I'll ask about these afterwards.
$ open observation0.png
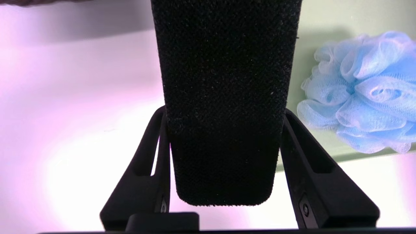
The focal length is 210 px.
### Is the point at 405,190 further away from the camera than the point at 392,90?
Yes.

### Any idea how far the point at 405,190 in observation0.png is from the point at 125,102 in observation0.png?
45.1 cm

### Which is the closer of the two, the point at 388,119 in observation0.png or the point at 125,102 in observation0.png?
The nearer one is the point at 388,119 in observation0.png.

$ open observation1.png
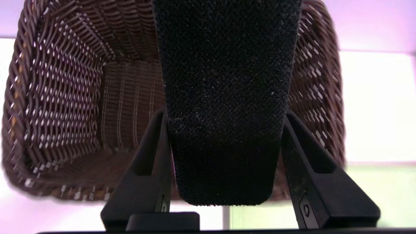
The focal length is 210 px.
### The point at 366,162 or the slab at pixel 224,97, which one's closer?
The closer one is the slab at pixel 224,97.

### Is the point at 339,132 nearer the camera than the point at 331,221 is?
No.

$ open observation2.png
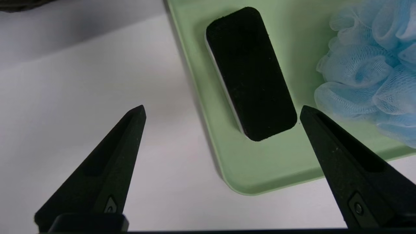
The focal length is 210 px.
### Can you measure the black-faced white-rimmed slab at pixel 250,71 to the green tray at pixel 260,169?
Approximately 11.9 cm.

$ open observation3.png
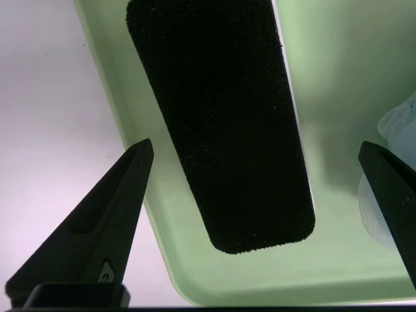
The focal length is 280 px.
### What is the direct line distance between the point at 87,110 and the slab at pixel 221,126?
About 8.5 cm apart.

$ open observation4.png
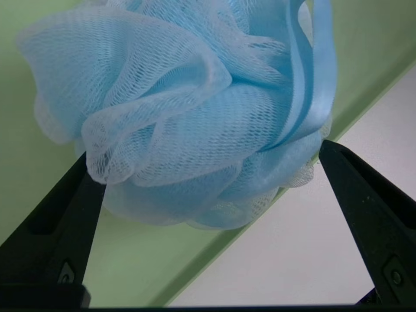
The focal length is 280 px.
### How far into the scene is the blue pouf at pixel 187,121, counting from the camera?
I'd say 8.5 cm.

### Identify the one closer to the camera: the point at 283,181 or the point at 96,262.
The point at 283,181, it seems.

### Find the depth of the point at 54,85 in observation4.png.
Roughly 8.8 cm from the viewpoint.

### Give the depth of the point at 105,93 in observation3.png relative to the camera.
That's 15.7 cm.

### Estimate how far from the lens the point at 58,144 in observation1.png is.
About 21.4 cm from the camera.

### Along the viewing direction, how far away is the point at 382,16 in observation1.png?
About 33.3 cm from the camera.

